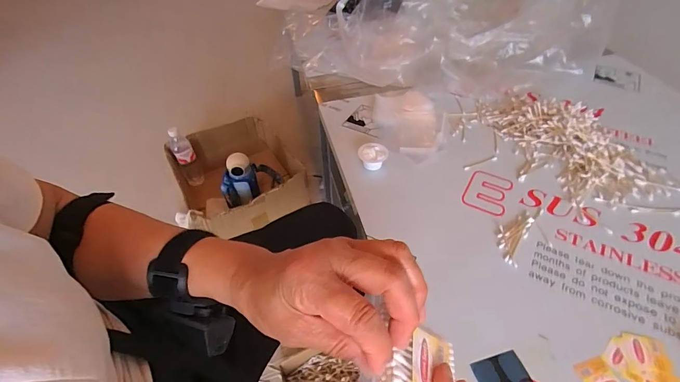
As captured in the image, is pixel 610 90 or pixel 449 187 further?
pixel 610 90

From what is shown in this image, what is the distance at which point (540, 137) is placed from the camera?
0.666 metres

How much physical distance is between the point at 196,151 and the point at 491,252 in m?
1.022

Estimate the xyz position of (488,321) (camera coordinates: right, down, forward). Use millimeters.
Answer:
(190, 167, 454)

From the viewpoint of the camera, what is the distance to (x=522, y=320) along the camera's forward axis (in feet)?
1.491

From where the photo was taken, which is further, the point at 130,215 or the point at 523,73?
the point at 523,73

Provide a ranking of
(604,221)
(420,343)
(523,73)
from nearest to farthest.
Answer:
1. (420,343)
2. (604,221)
3. (523,73)

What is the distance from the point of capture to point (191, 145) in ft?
3.878

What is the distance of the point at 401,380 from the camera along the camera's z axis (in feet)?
0.711

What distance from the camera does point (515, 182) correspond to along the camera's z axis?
0.615 meters

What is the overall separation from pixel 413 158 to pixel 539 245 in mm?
254

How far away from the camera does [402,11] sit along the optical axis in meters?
0.893

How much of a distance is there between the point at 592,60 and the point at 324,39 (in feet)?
2.254

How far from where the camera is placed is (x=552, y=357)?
1.396 feet

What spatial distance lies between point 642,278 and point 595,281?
65 mm

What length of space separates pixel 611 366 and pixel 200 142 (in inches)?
47.11

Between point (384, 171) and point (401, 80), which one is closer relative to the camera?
point (384, 171)

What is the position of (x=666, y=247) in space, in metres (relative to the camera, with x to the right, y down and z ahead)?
(0.478, 0.083, 0.519)

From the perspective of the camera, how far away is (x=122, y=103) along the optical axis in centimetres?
155.1

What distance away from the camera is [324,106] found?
796mm

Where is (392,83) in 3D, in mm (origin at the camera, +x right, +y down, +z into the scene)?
(123, -253, 832)

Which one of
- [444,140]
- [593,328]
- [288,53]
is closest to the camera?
[593,328]

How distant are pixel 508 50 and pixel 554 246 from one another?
50.6 centimetres
